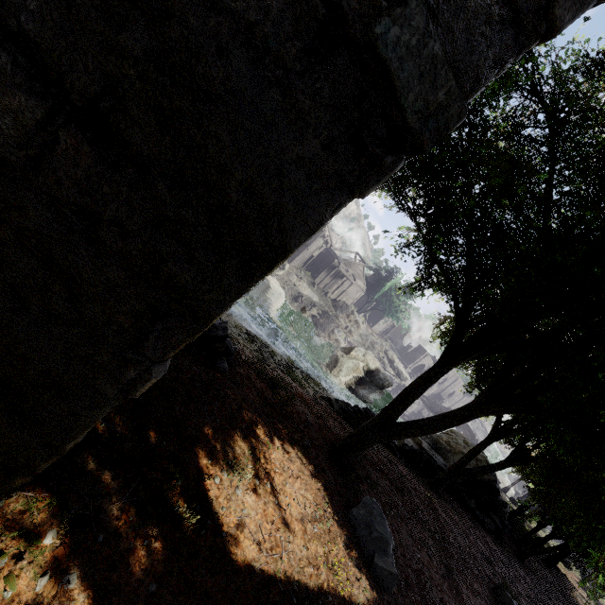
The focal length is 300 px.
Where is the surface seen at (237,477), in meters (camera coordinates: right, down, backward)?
(-0.90, 2.43, -4.19)

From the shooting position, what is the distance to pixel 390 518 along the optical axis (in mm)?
7152

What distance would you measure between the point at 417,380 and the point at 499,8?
6.73 meters

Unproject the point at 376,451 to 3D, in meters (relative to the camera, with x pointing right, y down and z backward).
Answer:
(2.61, 5.23, -10.62)

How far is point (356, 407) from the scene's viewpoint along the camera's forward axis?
11.9m

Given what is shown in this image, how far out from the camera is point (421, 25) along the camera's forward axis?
60.9 inches

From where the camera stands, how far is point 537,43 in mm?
1777

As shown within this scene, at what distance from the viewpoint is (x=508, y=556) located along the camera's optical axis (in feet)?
48.2

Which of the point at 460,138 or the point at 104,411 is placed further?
the point at 460,138

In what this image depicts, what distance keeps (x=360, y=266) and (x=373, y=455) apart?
44.3 metres

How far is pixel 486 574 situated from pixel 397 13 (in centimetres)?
1452

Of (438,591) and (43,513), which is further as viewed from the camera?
(438,591)

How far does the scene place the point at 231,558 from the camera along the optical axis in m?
3.27

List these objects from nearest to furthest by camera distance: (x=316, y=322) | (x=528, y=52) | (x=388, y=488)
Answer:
(x=528, y=52)
(x=388, y=488)
(x=316, y=322)

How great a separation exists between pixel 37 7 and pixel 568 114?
7.58 meters

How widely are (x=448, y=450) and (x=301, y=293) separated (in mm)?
23635

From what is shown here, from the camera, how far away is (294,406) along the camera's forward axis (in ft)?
24.9

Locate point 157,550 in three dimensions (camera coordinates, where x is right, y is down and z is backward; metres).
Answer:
(-1.32, 2.25, -2.75)

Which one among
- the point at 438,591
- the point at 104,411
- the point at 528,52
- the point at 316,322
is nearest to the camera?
the point at 104,411

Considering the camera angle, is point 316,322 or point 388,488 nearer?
point 388,488

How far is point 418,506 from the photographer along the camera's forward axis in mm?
9461

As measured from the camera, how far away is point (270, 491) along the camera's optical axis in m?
4.54

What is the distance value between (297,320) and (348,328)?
19.6 metres
